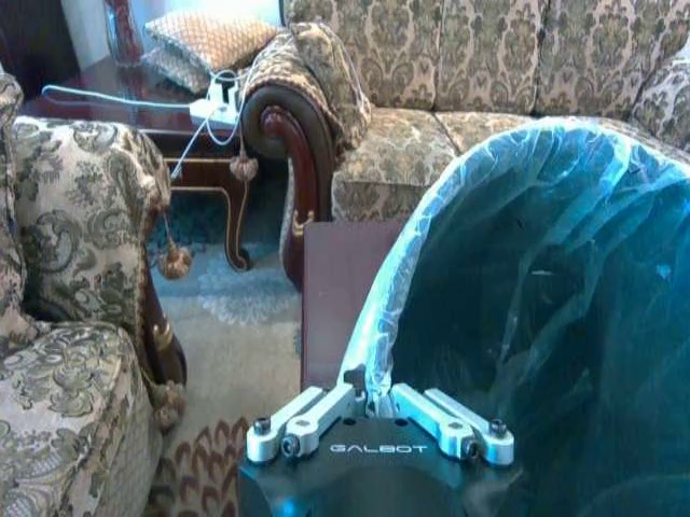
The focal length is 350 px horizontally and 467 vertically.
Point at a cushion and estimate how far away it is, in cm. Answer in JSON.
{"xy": [490, 45], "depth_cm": 168.0}
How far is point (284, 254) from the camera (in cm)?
141.0
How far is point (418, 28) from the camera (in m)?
1.634
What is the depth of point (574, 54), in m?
1.700
